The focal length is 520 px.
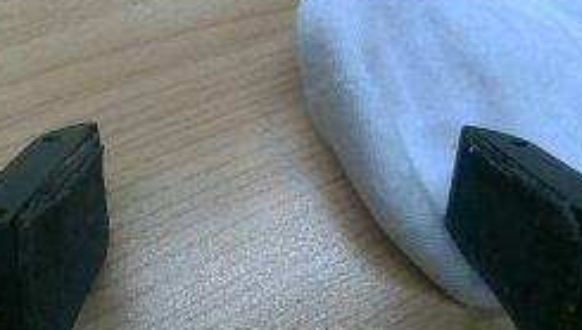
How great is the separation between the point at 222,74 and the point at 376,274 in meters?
0.057

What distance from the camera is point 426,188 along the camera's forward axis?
9.7 centimetres

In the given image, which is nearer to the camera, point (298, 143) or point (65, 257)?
point (65, 257)

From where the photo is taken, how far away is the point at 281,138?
11.5 cm

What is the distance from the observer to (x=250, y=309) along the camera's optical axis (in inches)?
3.85

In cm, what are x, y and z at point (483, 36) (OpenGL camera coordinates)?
(4.0, 2.7, -11.1)

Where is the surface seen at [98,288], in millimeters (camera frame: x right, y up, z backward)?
(-37, -24, -96)

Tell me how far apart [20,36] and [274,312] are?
89 millimetres

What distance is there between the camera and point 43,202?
68mm

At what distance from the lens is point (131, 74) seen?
0.387ft

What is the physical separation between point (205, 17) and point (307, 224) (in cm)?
5.9

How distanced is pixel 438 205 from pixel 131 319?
2.40 inches

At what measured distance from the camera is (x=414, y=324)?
0.330 feet

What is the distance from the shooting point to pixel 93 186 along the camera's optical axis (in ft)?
0.275

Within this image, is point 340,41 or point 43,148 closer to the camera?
point 43,148

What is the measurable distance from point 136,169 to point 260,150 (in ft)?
0.089

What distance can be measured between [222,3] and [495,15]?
0.210 ft

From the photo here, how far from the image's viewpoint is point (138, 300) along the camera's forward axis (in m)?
0.096

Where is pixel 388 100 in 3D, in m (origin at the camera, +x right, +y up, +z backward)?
(0.019, 0.013, -0.104)

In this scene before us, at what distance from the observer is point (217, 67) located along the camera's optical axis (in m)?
0.122
